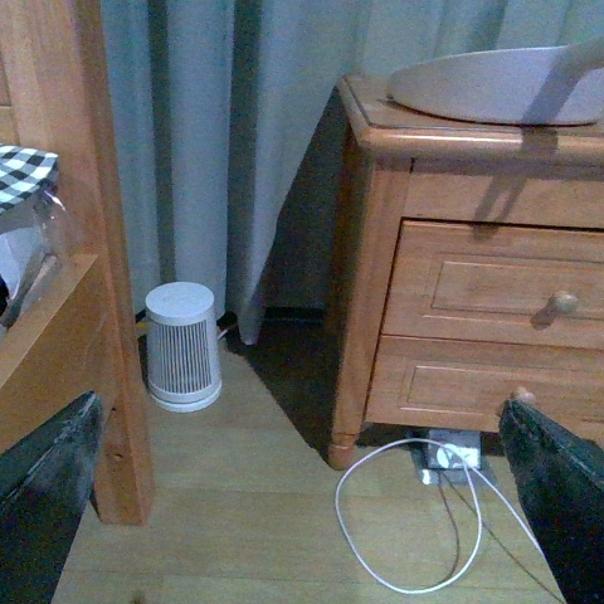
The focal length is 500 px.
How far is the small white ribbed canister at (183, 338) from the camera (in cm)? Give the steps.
True span ≈ 22.2 cm
Endpoints: (181, 282), (186, 411)
Apparent span = √((186 − 181)² + (411 − 282)²) = 129 px
Distance = focal length × true span ÷ apparent span = 500 × 22.2 ÷ 129 = 86.0 cm
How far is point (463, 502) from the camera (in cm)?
73.1
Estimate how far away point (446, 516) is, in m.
0.71
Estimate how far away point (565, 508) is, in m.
0.08
